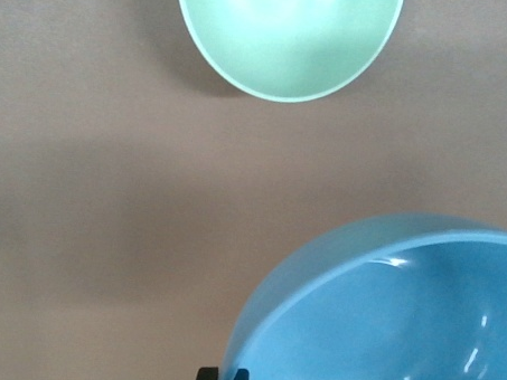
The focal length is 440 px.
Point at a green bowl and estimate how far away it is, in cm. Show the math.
Pixel: (289, 36)
Edges: (193, 36), (387, 36)
Apparent size = 387 − 193 = 194 px
Real size ≈ 12.0 cm
Depth = focal length × real size ÷ apparent size = 440 × 12.0 ÷ 194 = 27.2 cm
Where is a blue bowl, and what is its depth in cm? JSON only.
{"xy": [433, 338], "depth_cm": 18.9}
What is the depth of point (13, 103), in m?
0.30
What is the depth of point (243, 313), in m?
0.14
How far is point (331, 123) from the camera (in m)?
0.34
